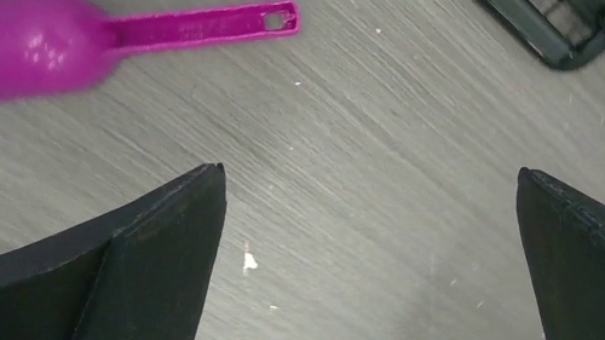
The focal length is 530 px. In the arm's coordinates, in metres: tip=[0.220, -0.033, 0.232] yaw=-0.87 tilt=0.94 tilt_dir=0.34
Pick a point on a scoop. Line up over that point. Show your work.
Scoop: pixel (46, 45)
Where the gripper would land: (227, 141)
Error right in the image ≈ -0.101 m
Error up in the image ≈ 0.055 m
Image right, in the arm's axes = (cos(yaw), sin(yaw)) = (cos(-0.87), sin(-0.87)) = (0.645, -0.764)
Image up, in the arm's axes = (-sin(yaw), cos(yaw)) = (0.764, 0.645)
Move = error right · image right + error up · image up = -0.101 · (0.645, -0.764) + 0.055 · (0.764, 0.645) = (-0.023, 0.113) m
New position = tip + move = (0.220, -0.033) + (-0.023, 0.113) = (0.197, 0.080) m
Length of the move = √((-0.023)² + 0.113²) = 0.115 m
Lined up before the move (within 0.02 m)? 0.115 ≥ 0.02, so no
